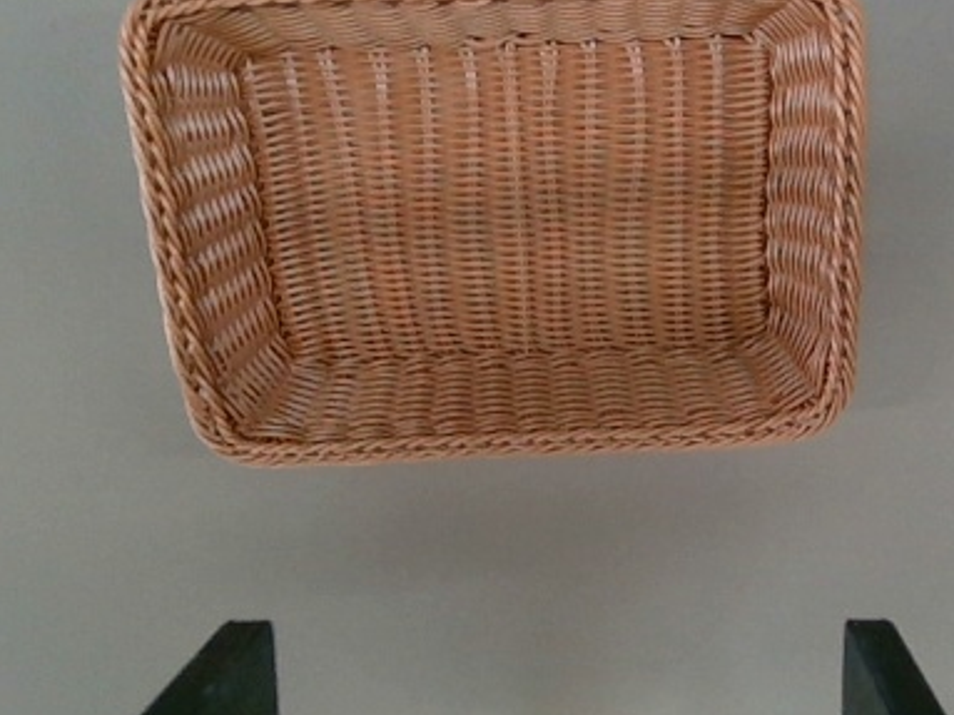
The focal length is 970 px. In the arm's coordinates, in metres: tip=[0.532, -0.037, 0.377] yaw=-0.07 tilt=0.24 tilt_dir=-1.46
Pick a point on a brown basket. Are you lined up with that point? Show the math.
Brown basket: at (474, 205)
Spot straight below the gripper: (571, 172)
Offset right in the image ≈ -0.053 m
Offset up in the image ≈ -0.017 m
Image right, in the arm's axes = (cos(yaw), sin(yaw)) = (cos(-0.07), sin(-0.07)) = (0.998, -0.070)
Image up, in the arm's axes = (-sin(yaw), cos(yaw)) = (0.070, 0.998)
Move = offset right * image right + offset up * image up = -0.053 * (0.998, -0.070) + (-0.017) * (0.070, 0.998) = (-0.054, -0.013) m
Goal = tip + move = (0.532, -0.037) + (-0.054, -0.013) = (0.478, -0.050) m
Distance to move = sqrt((-0.054)^2 + (-0.013)^2) = 0.056 m
Lined up (within 0.02 m)? 0.056 >= 0.02, so no
